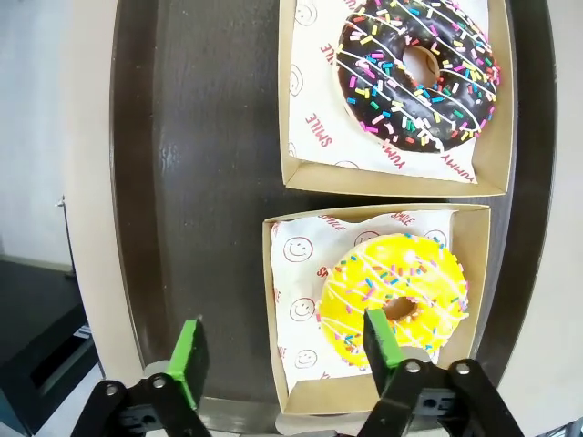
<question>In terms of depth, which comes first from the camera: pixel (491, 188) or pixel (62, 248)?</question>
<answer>Pretty sure it's pixel (491, 188).</answer>
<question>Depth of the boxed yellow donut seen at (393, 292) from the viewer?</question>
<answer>Estimated at 178 mm.</answer>
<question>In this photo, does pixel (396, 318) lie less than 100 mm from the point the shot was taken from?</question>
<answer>no</answer>
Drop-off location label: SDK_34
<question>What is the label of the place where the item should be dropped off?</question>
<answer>SDK_34</answer>
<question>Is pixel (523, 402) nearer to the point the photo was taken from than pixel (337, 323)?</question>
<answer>no</answer>
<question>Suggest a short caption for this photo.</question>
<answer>Two boxed treats near a robot gripper</answer>
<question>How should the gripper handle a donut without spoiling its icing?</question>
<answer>Grip gently by the sides</answer>
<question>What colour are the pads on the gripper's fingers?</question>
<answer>Green</answer>
